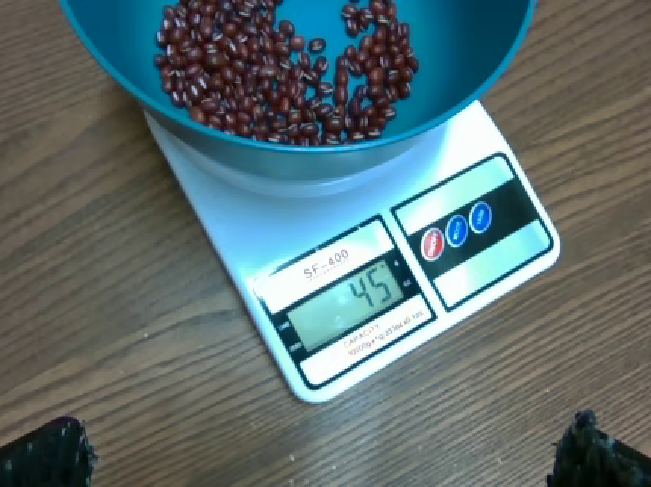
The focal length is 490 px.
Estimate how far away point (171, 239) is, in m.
0.239
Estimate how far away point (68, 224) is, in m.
0.236
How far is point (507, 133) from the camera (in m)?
0.274
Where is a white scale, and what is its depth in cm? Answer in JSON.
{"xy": [374, 254], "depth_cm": 22.8}
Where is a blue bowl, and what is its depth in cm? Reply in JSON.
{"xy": [468, 35], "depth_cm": 20.9}
